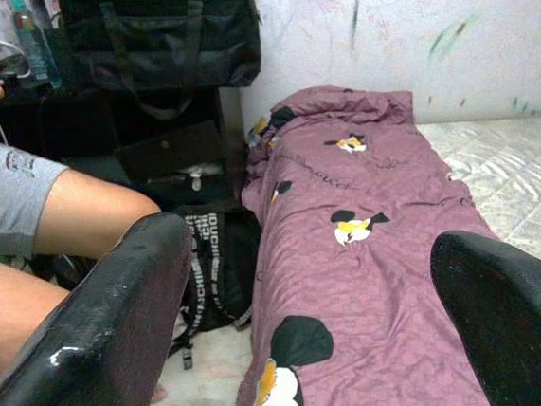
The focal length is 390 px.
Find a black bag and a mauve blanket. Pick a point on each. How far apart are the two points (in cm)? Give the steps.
Black bag: pixel (138, 43), depth ≈ 87.7 cm
Mauve blanket: pixel (359, 363), depth ≈ 51.3 cm
Difference in the image plane ≈ 73.6 cm
Depth difference = 87.7 - 51.3 = 36.4 cm
Total distance = √(difference in the image plane² + depth difference²) = √(73.6² + 36.4²) = 82.1 cm
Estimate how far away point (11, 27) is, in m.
1.014
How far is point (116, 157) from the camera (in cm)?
106.2
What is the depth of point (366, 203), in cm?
86.2
